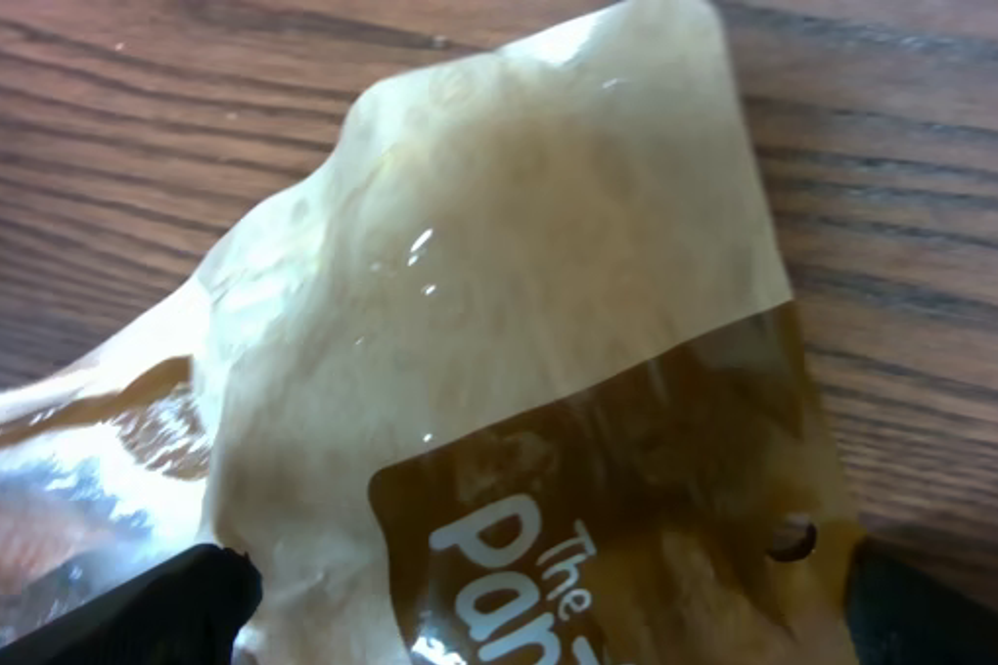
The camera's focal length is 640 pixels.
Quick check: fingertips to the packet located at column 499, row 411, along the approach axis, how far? ~1.0 cm
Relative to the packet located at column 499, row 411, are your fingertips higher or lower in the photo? lower
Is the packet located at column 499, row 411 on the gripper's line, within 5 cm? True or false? true
